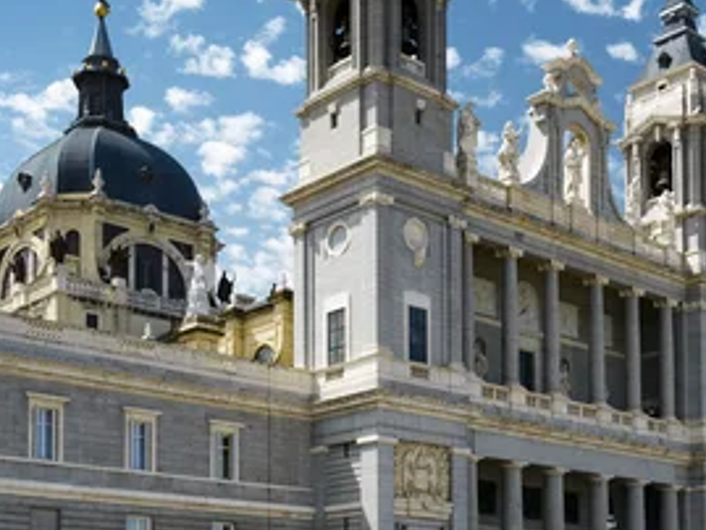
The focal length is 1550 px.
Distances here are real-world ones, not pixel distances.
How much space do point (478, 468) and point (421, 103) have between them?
1595cm

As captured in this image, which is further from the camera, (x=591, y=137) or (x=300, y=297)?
(x=591, y=137)

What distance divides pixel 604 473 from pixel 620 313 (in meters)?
10.6

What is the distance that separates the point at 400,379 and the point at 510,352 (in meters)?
9.21

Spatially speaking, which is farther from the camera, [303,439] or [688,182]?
[688,182]

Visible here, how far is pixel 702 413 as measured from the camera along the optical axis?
75.9 meters

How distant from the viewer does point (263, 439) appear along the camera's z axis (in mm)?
58757

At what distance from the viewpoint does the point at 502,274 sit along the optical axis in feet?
225

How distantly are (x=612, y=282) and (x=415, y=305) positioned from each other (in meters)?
16.2

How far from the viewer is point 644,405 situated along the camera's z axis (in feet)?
251

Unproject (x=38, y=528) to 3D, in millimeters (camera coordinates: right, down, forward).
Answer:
(-10371, 8685, 50820)

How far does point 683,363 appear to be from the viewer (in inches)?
3030

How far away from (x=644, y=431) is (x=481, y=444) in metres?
12.8

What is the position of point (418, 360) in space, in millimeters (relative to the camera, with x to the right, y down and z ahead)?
(2527, 3694, 60165)

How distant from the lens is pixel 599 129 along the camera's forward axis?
7442cm

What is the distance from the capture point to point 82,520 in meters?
52.1

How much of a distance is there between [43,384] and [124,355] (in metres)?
3.62

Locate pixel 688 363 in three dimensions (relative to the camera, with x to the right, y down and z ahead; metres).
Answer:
(16.43, 4.80, 76.84)

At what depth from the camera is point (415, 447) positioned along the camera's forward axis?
58.9 metres

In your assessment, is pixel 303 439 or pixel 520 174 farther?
pixel 520 174

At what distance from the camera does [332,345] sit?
60.9 m
